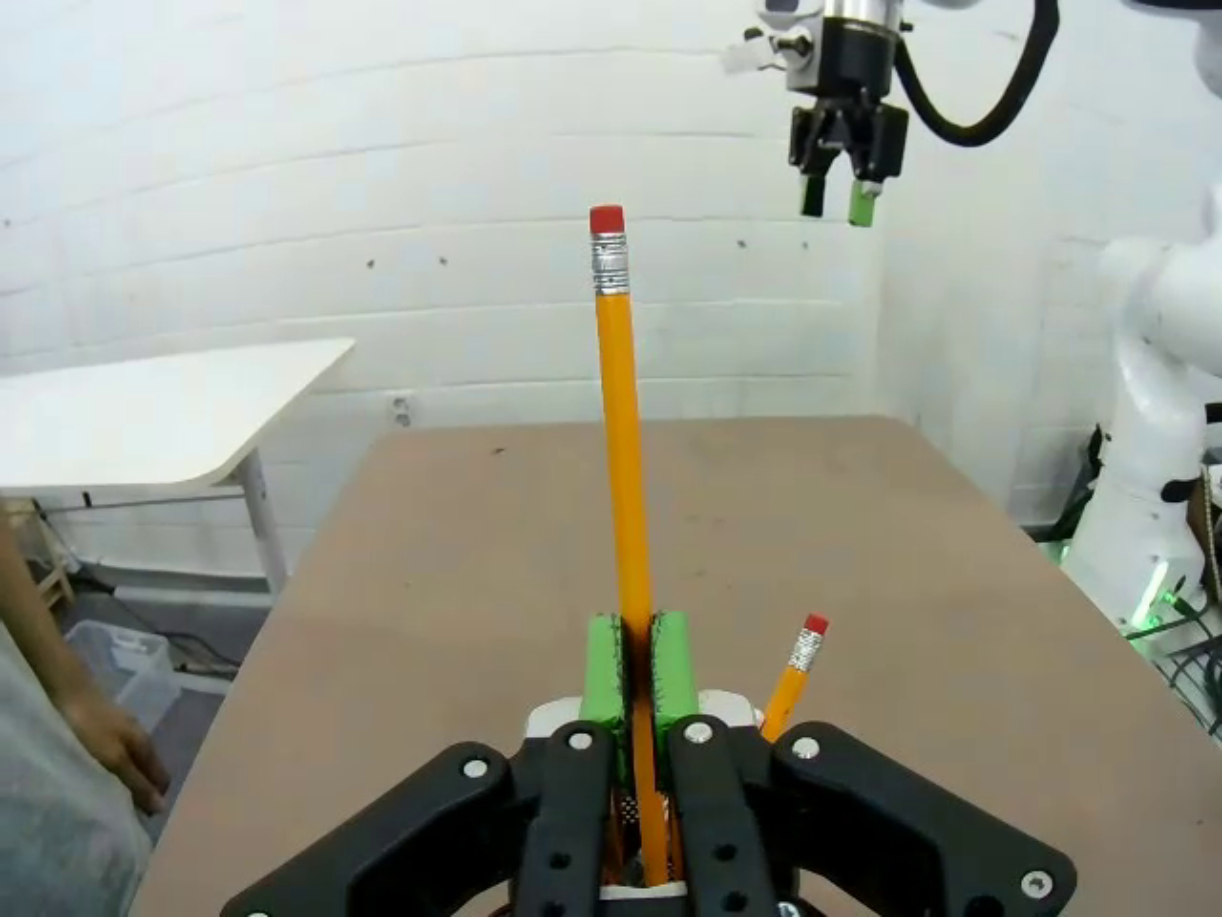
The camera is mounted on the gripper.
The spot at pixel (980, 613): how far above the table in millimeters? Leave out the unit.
0

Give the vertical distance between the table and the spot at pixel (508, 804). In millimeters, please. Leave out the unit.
187

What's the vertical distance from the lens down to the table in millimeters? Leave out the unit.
276

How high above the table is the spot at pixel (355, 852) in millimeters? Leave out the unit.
195

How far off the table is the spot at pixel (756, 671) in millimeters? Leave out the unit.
0

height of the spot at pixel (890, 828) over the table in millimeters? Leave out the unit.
195

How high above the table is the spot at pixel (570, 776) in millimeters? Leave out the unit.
192

